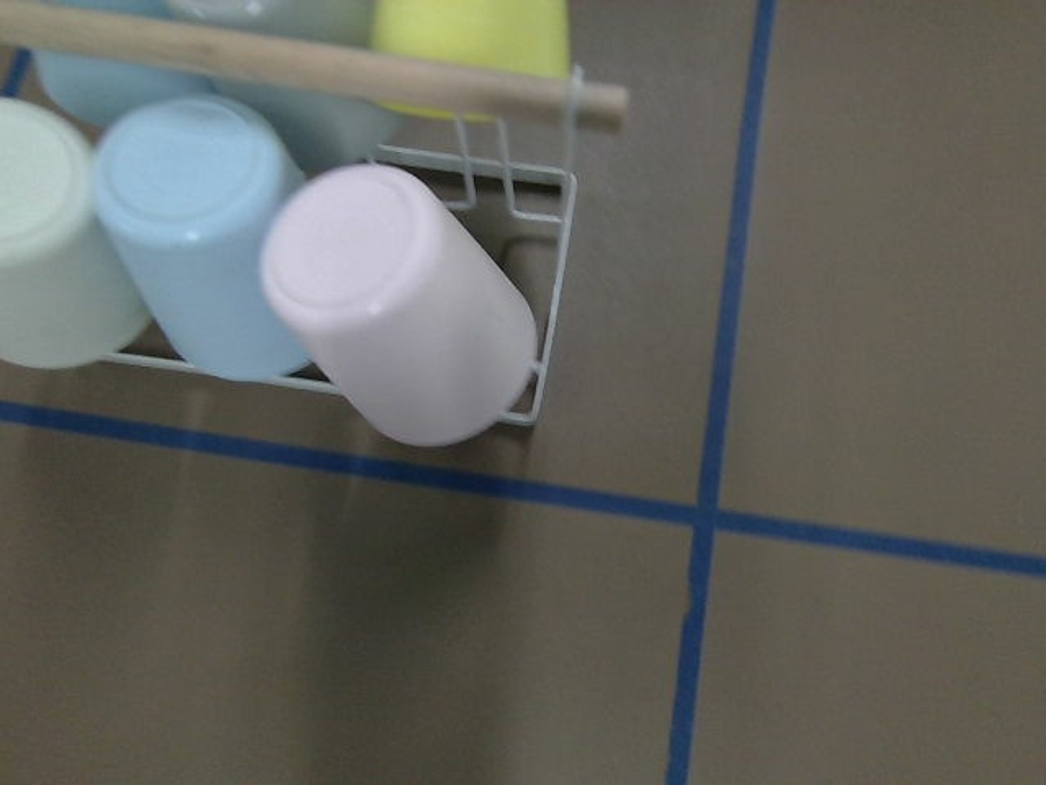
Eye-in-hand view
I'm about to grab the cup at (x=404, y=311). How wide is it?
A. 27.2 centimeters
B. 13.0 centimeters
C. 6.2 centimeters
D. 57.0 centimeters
C
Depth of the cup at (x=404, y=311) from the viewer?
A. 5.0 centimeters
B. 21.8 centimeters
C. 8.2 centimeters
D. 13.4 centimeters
B
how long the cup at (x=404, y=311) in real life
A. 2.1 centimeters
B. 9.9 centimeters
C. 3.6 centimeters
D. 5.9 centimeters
B
